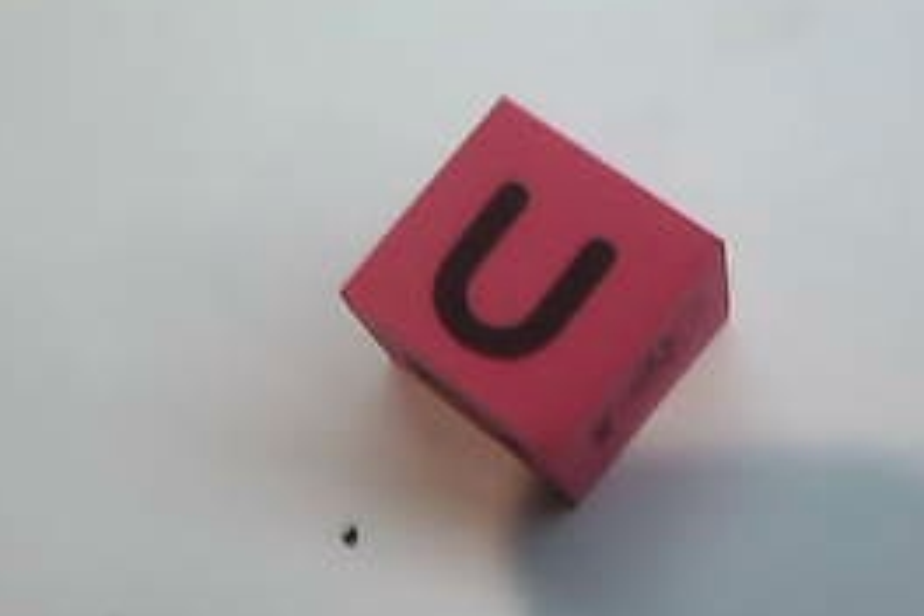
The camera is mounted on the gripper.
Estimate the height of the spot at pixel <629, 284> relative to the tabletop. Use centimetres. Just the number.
5.0
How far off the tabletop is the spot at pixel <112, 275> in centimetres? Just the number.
0.0
